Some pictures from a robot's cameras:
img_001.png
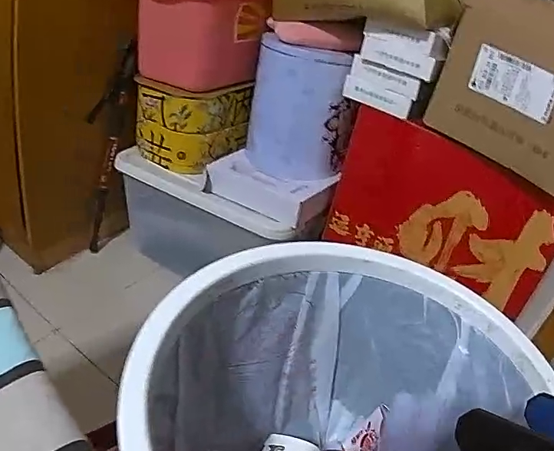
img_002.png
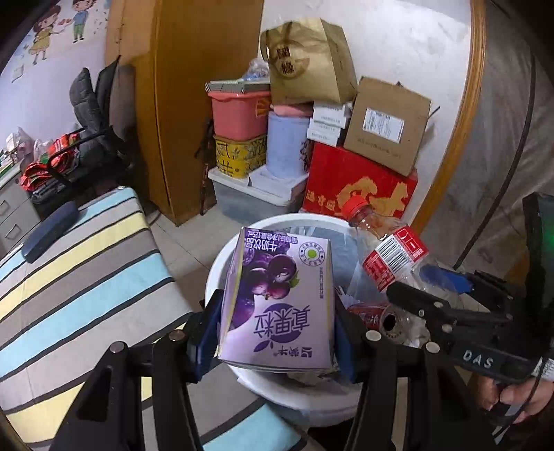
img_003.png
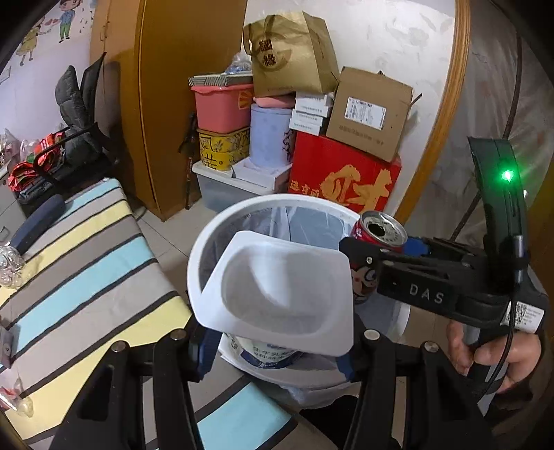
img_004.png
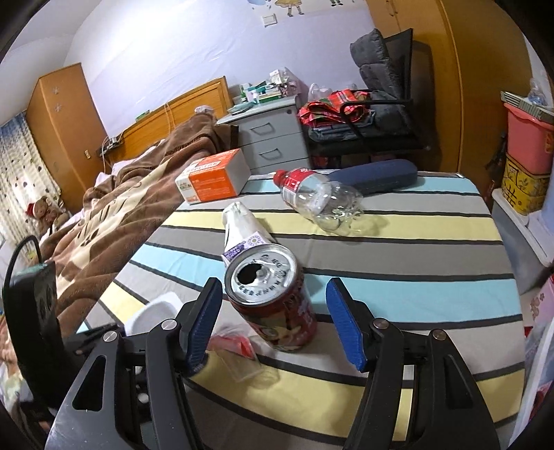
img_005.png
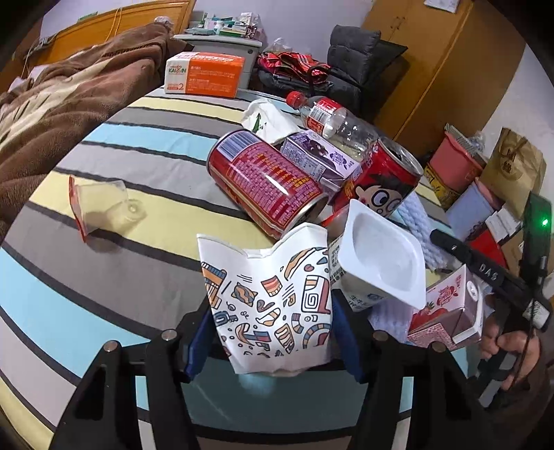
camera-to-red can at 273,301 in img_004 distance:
111 mm
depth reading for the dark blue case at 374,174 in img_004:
277 mm
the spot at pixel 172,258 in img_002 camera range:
864 mm
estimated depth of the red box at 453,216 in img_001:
742 mm
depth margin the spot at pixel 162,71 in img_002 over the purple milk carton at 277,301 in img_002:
402 mm
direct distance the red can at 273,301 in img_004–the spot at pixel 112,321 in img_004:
284 mm
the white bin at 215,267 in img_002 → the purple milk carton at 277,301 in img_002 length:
143 mm
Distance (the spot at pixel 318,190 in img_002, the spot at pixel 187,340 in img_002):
799 mm
